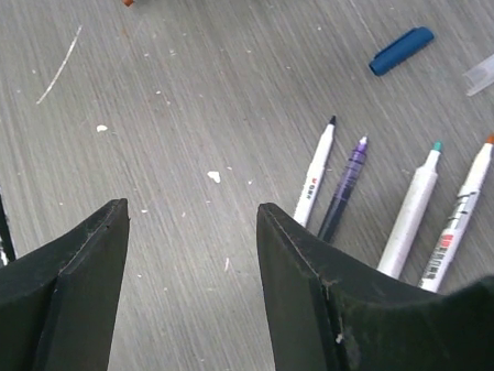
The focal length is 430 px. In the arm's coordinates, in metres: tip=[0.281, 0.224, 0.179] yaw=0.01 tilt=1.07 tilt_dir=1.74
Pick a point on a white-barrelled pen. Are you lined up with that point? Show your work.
White-barrelled pen: pixel (317, 170)
Going straight down, the gripper lands at: (261, 223)
Error right in the picture ≈ 0.040 m
Error up in the picture ≈ 0.036 m
Picture right, in the arm's axes = (cos(yaw), sin(yaw)) = (cos(0.01), sin(0.01)) = (1.000, 0.010)
Picture up, in the arm's axes = (-sin(yaw), cos(yaw)) = (-0.010, 1.000)
Move = error right * picture right + error up * picture up = 0.040 * (1.000, 0.010) + 0.036 * (-0.010, 1.000) = (0.040, 0.036) m
New position = tip + move = (0.281, 0.224) + (0.040, 0.036) = (0.321, 0.260) m
Distance to move = sqrt(0.040^2 + 0.036^2) = 0.054 m
Lined up (within 0.02 m)? 0.054 >= 0.02, so no
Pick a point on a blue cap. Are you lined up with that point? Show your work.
Blue cap: pixel (417, 37)
Going straight down, the gripper lands at: (261, 223)
Error right in the picture ≈ 0.108 m
Error up in the picture ≈ 0.119 m
Picture right, in the arm's axes = (cos(yaw), sin(yaw)) = (cos(0.01), sin(0.01)) = (1.000, 0.010)
Picture up, in the arm's axes = (-sin(yaw), cos(yaw)) = (-0.010, 1.000)
Move = error right * picture right + error up * picture up = 0.108 * (1.000, 0.010) + 0.119 * (-0.010, 1.000) = (0.107, 0.120) m
New position = tip + move = (0.281, 0.224) + (0.107, 0.120) = (0.388, 0.344) m
Distance to move = sqrt(0.107^2 + 0.120^2) = 0.161 m
Lined up (within 0.02 m)? 0.161 >= 0.02, so no
